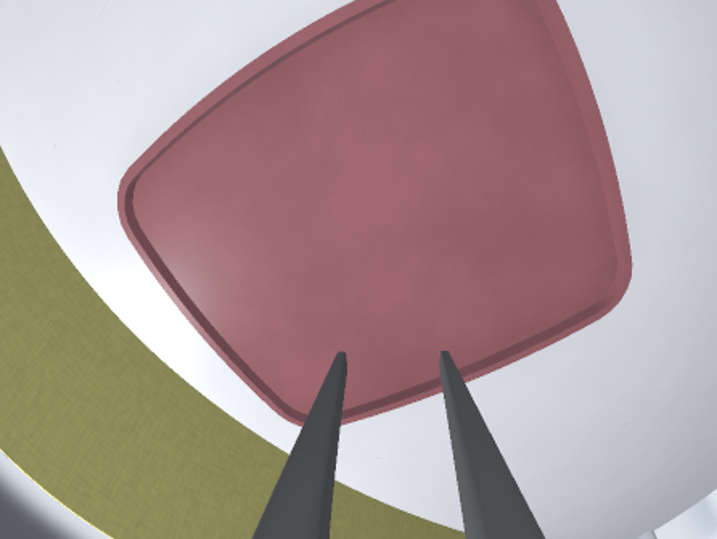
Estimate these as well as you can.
**Looking at this photo, what's the depth of the surface at [92, 292]?
a: 233 millimetres b: 113 millimetres c: 480 millimetres**
c

**With the surface at [47, 214] as zero, what's the depth of the surface at [238, 525]?
a: 257 millimetres b: 146 millimetres**
a

**How far away from the viewer does the surface at [684, 97] sit?
a: 362 millimetres b: 647 millimetres c: 113 millimetres d: 202 millimetres**
c

**Measure how far the surface at [111, 382] and the tray seen at [391, 195] are from each other.
a: 791 millimetres b: 542 millimetres**
b

**Which is more close to camera, the surface at [111, 382] or the tray seen at [391, 195]?
a: the tray seen at [391, 195] b: the surface at [111, 382]**
a

**Measure how far the surface at [430, 71] and the surface at [238, 525] are from each other.
a: 651 millimetres b: 388 millimetres**
a

**Depth reading at the surface at [430, 71]?
a: 82 millimetres b: 52 millimetres c: 130 millimetres d: 207 millimetres**
c

**dist the surface at [47, 214] to the surface at [526, 134]?
a: 490 millimetres b: 327 millimetres c: 1105 millimetres d: 736 millimetres**
b

